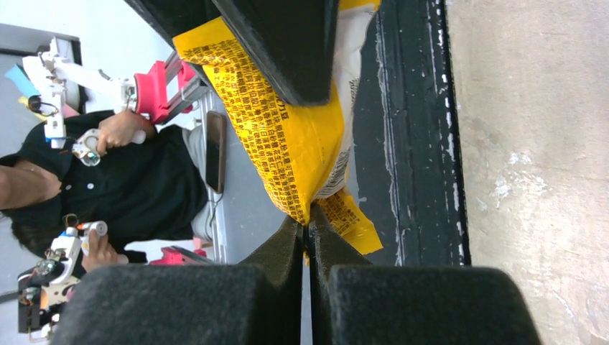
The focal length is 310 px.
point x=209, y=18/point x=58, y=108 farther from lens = point x=58, y=108
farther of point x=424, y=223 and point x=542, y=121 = point x=424, y=223
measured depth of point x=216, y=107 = 63.7cm
